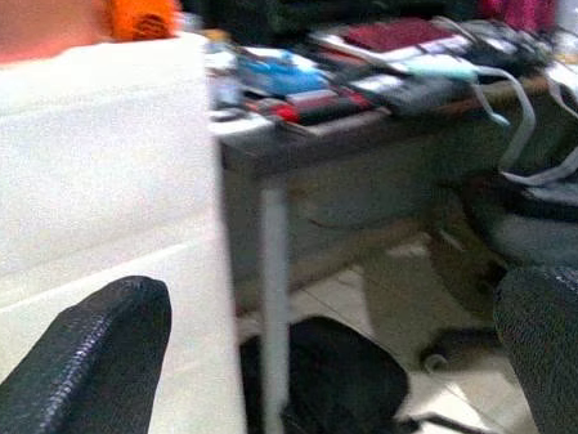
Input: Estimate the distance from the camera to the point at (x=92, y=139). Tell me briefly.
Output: Estimated at 0.502 meters.
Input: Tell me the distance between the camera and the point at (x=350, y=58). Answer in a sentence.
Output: I'd say 0.867 meters.
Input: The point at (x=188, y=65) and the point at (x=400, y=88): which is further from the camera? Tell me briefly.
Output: The point at (x=400, y=88), by depth.
